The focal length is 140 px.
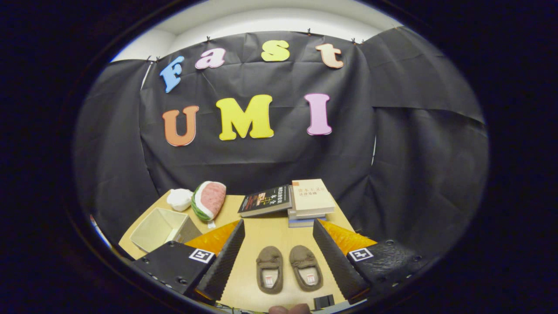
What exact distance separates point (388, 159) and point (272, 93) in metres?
0.895

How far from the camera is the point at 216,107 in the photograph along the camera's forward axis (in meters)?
0.771

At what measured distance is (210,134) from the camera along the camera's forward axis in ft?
2.673

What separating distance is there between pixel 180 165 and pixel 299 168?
87.5 cm

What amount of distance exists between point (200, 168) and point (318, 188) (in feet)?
2.566

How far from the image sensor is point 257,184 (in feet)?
3.046

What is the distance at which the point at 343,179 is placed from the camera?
0.967 metres

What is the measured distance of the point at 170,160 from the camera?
0.813m

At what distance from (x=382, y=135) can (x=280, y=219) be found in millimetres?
886

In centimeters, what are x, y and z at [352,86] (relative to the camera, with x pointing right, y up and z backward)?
(50.1, 60.3, -79.0)

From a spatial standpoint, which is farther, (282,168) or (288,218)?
(282,168)

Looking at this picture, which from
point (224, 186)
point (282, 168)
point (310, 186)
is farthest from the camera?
point (282, 168)

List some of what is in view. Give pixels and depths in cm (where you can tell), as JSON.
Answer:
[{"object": "dark book", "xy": [266, 201], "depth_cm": 62.8}, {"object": "storage box", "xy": [160, 228]}, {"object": "watermelon-slice plush", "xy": [209, 199], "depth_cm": 57.8}, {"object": "white soft toy", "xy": [179, 199], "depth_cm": 56.6}]

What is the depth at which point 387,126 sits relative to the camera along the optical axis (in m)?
0.723

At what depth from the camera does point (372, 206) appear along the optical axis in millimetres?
852

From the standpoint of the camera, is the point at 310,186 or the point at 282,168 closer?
the point at 310,186

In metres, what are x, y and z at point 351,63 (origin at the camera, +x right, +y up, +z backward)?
(0.528, 0.848, -0.724)

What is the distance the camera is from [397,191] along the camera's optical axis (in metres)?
0.635
